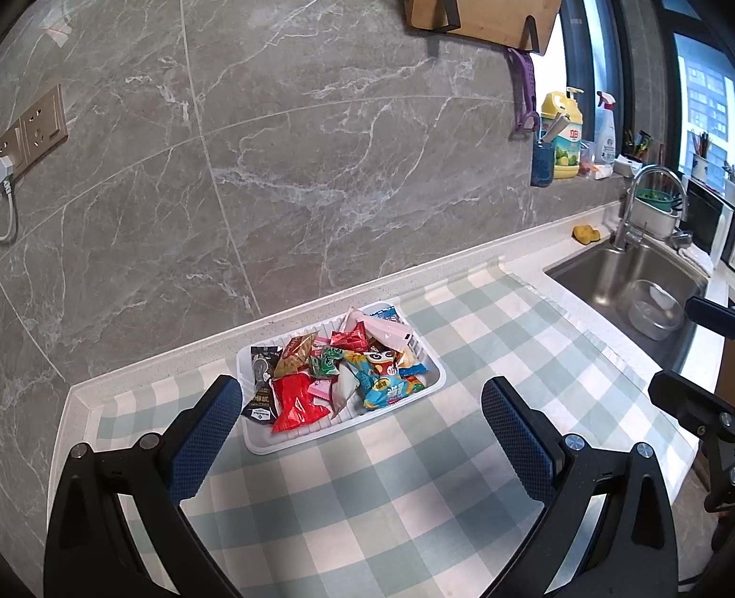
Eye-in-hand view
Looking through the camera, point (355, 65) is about 30.8 cm away.
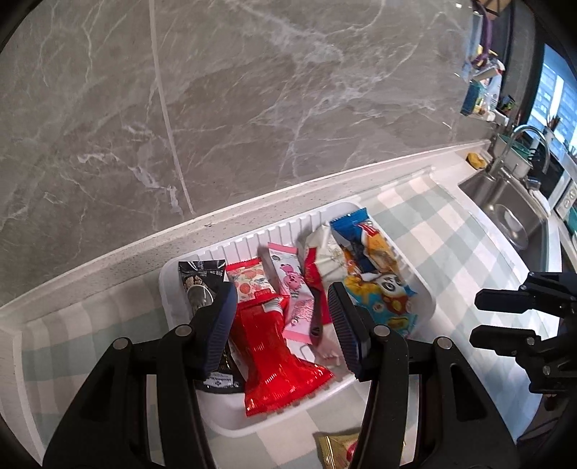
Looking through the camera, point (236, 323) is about 19.4 cm away.
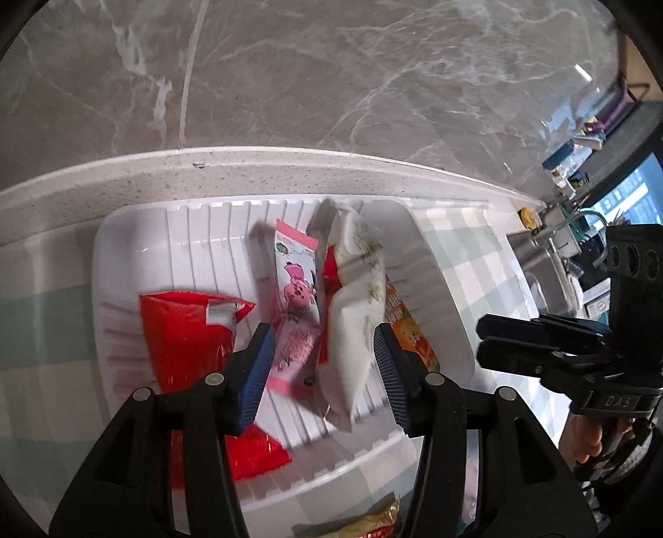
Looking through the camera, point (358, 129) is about 14.1 cm away.
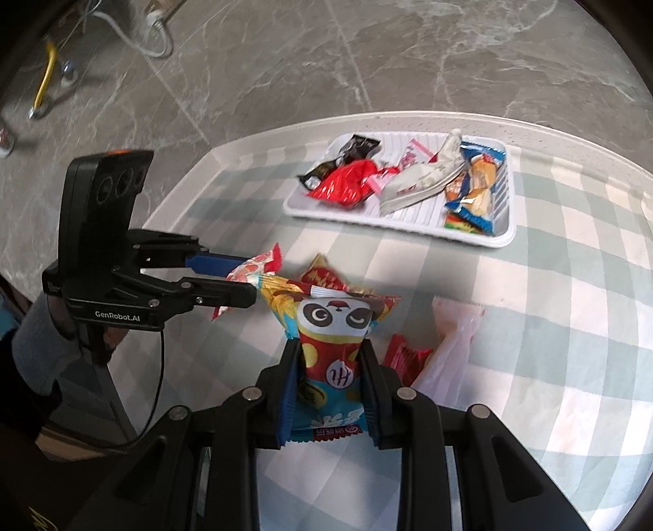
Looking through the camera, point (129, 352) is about 33.6 cm away.
